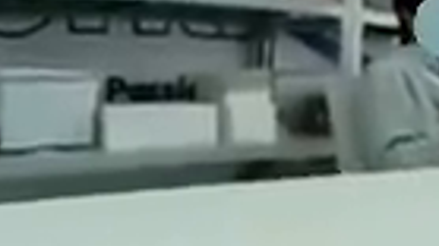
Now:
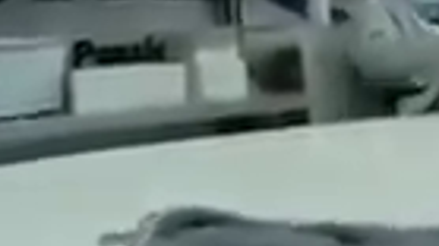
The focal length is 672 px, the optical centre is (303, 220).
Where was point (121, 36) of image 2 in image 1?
[154, 74]
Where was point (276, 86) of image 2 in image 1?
[304, 132]
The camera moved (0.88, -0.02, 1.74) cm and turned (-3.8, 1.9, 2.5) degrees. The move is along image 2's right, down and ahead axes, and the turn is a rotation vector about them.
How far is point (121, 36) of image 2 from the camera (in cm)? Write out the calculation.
Same point in image 1: (154, 74)
Lens distortion: too large to triangulate
Estimated depth: about 273.4 cm
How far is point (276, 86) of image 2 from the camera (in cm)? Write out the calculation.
Same point in image 1: (304, 132)
Lens distortion: small
Corrected for the turn = (304, 132) rotated by (3.8, -1.9, -2.5) degrees = (277, 87)
Shift in x = 277 - 276 = 1 px, too small to triangulate
Estimated depth: about 309.4 cm
